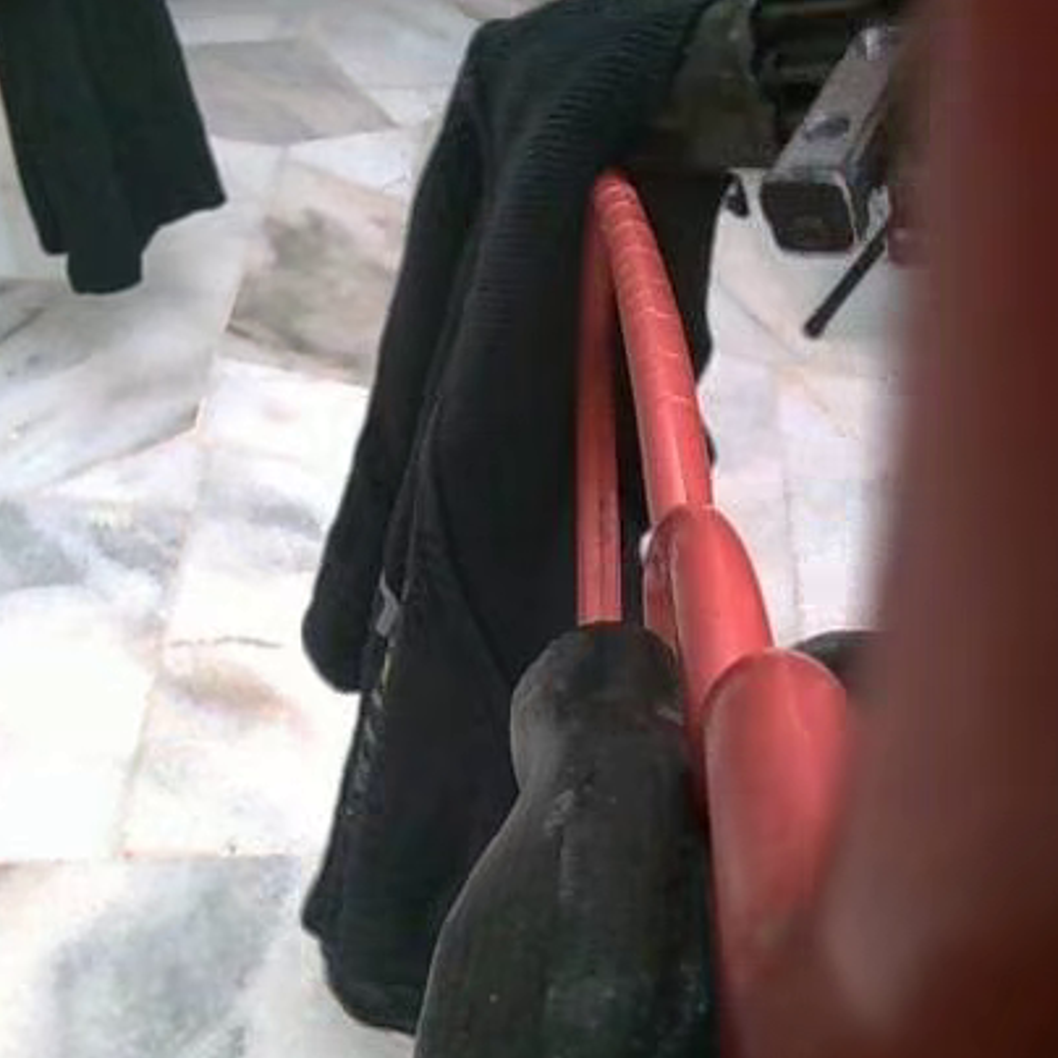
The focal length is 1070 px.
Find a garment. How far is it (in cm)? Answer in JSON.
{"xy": [98, 95], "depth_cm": 84.6}
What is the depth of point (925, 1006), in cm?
6.3
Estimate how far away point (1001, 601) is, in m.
0.060
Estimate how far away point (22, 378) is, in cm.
102.5
